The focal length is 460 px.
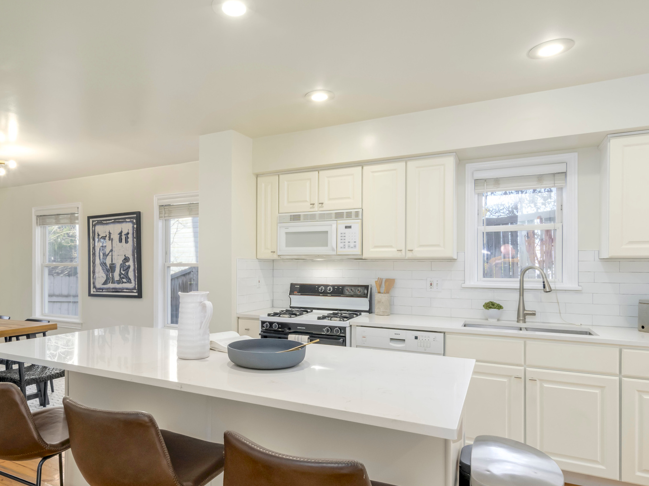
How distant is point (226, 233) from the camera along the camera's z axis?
3.82 m

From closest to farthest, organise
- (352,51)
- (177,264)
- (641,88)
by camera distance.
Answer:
1. (352,51)
2. (641,88)
3. (177,264)

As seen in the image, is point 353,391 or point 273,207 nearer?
point 353,391

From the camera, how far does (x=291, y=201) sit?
4.03 metres

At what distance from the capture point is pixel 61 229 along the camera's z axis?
5.94 metres

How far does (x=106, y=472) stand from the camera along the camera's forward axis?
1382 mm

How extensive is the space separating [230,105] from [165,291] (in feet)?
9.24

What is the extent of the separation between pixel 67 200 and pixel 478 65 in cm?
533

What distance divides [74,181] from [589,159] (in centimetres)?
567

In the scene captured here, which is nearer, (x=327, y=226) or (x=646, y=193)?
(x=646, y=193)

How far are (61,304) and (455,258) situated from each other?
5168 mm

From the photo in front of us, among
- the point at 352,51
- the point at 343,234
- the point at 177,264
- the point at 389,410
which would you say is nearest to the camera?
the point at 389,410

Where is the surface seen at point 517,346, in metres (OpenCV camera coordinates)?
(1.19, 0.65, 3.03)

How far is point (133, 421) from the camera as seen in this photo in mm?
1324

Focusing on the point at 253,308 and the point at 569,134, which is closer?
the point at 569,134

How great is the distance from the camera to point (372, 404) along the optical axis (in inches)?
53.4

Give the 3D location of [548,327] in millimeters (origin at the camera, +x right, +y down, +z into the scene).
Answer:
(1519, 588, 3361)

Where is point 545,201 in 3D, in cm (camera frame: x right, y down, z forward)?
(162, -31, 369)

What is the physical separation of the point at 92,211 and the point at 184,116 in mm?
2987

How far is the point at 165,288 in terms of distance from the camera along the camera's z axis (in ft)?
17.3

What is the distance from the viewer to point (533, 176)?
3.70 metres

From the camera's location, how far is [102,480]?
140 centimetres

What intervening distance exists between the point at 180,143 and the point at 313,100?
167 cm
